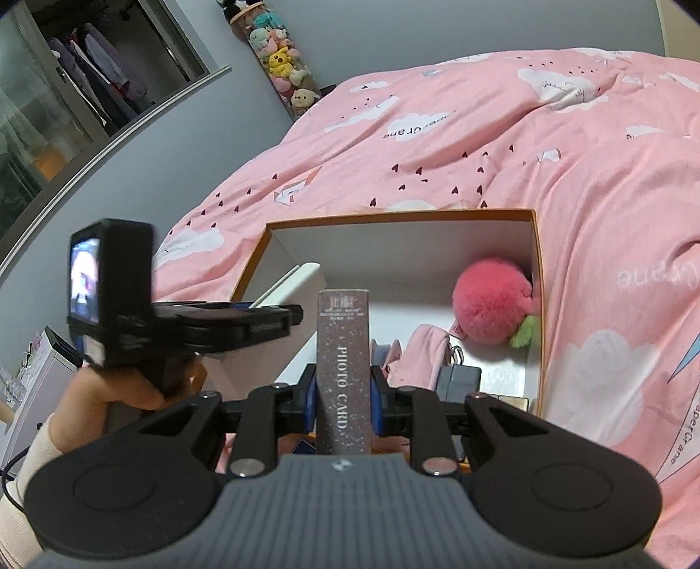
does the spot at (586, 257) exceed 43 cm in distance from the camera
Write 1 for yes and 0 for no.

0

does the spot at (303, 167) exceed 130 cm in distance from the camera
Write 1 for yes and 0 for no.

0

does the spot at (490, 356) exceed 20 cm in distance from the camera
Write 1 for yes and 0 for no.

1

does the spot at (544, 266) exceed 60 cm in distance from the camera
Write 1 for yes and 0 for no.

0

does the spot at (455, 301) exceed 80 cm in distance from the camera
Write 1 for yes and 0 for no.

0

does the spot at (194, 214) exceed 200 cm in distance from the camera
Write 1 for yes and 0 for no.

0

